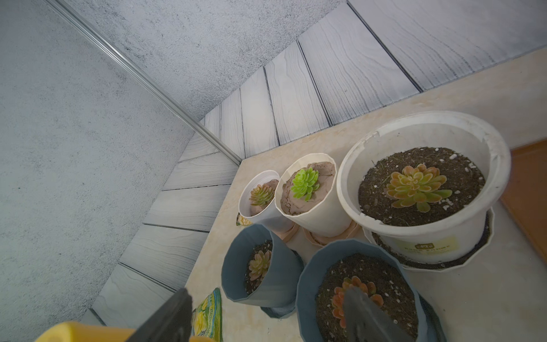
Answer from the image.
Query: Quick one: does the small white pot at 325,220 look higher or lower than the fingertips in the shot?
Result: higher
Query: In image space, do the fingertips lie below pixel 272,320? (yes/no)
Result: no
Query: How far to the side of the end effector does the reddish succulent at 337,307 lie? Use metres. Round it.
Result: 0.08 metres right
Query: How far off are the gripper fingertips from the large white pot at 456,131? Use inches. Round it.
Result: 11 inches
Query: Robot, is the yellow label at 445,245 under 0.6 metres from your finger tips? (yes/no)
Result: yes
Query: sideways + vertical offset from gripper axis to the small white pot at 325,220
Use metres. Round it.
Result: 0.09 metres right, then 0.11 metres down
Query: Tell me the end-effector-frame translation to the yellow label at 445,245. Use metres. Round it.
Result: 0.20 metres right, then 0.07 metres down, then 0.11 metres forward
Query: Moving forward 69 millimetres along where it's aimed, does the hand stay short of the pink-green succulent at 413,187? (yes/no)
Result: yes
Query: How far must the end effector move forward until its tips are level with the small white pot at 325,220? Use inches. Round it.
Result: 8 inches
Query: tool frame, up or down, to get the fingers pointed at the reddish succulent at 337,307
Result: down
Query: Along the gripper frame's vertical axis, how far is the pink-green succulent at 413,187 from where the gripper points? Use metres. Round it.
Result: 0.02 metres down
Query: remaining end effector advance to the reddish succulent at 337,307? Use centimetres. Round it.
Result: 9 centimetres
